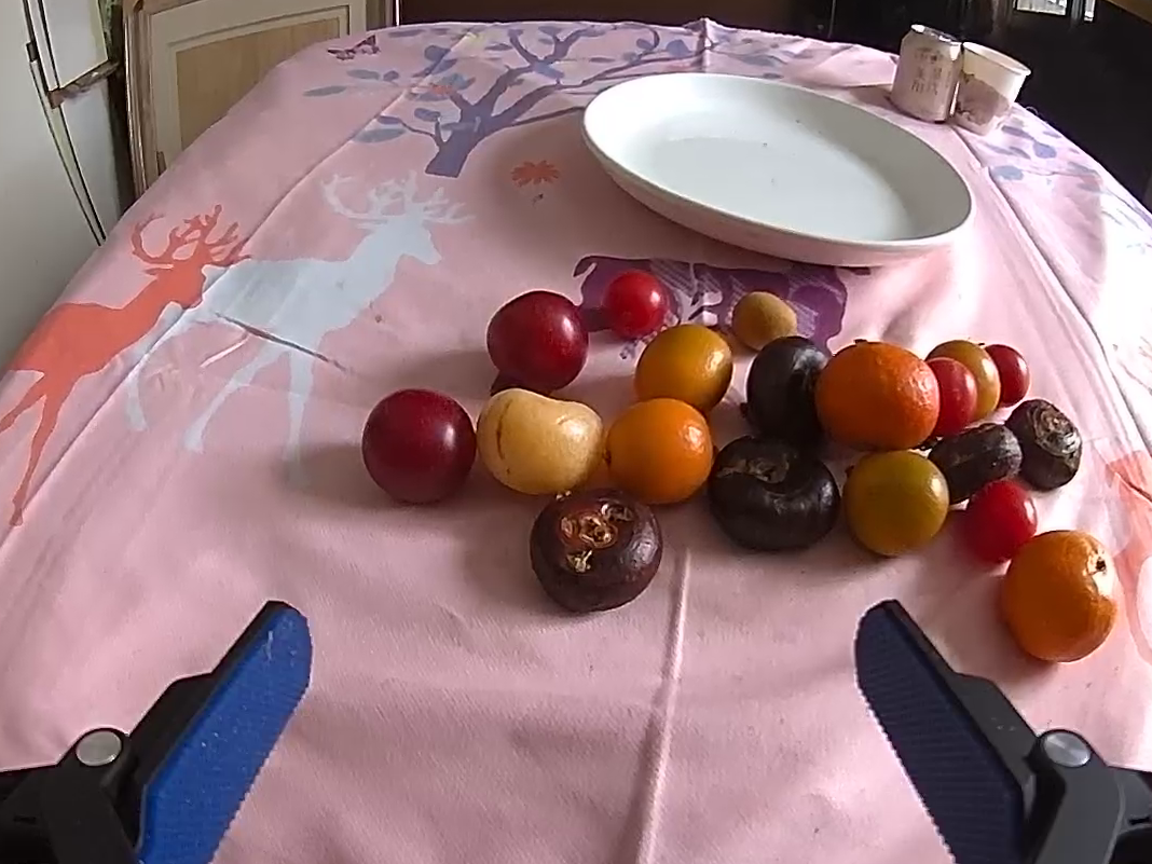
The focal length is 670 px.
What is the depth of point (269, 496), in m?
0.22
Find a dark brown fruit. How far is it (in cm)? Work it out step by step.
Position in the image: (597, 551)
Opposite edges: (530, 560), (663, 540)
Apparent span = sqrt((663 - 530)^2 + (560 - 540)^2) = 134 px
Real span: about 4.1 cm
Depth = focal length * real span / apparent span = 670 * 4.1 / 134 = 20.5 cm
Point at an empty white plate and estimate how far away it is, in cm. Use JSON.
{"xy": [780, 168], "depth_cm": 40.8}
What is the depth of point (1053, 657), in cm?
16.9
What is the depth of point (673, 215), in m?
0.33
